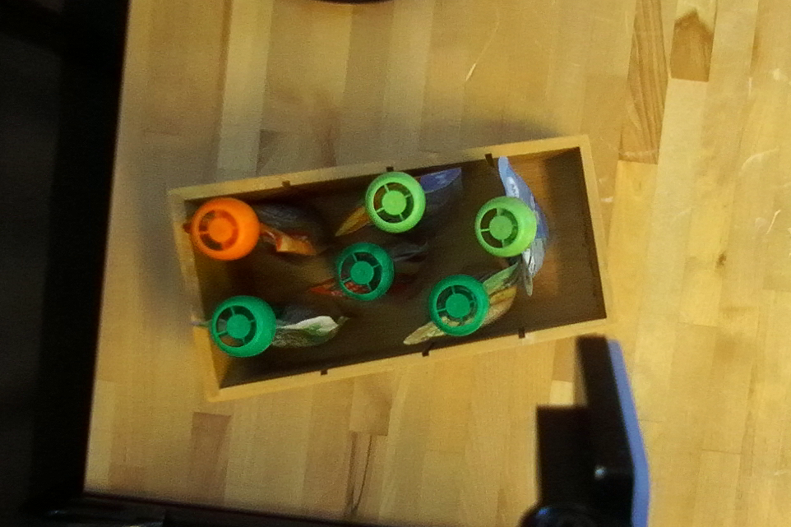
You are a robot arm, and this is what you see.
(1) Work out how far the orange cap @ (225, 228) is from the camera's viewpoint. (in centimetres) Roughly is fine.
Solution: The orange cap @ (225, 228) sits 45 centimetres from the camera.
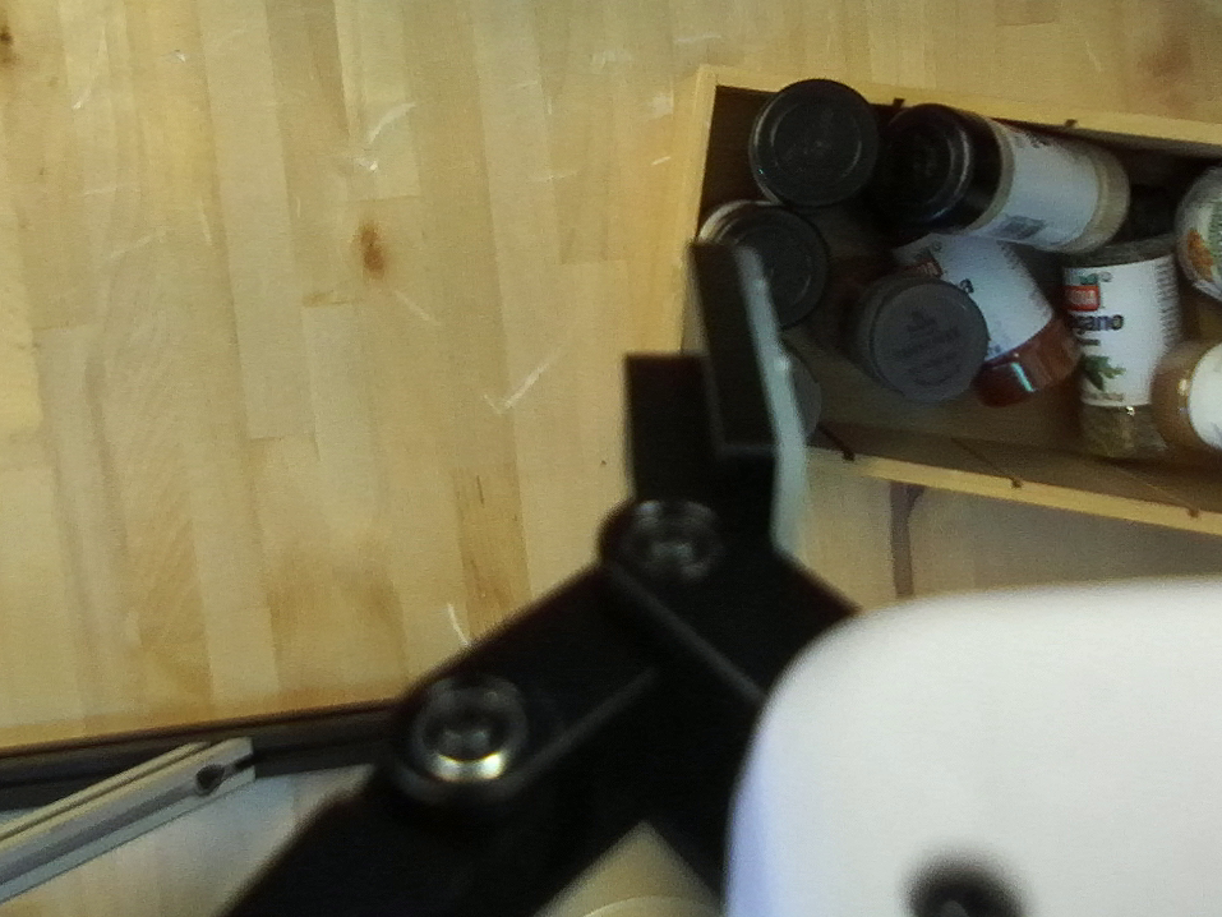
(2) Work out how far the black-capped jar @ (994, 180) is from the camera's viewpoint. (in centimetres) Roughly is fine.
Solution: The black-capped jar @ (994, 180) sits 47 centimetres from the camera.
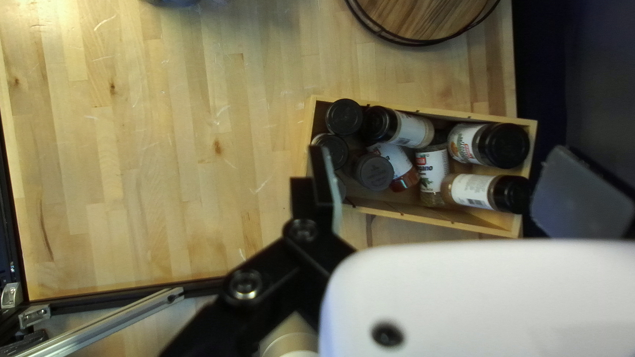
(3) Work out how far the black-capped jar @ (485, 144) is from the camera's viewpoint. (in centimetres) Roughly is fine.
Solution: The black-capped jar @ (485, 144) sits 46 centimetres from the camera.
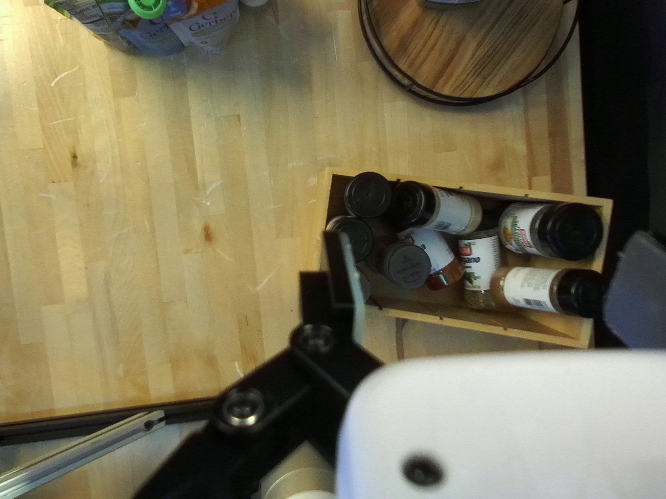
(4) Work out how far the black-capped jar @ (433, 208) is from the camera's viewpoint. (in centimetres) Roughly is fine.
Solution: The black-capped jar @ (433, 208) sits 47 centimetres from the camera.
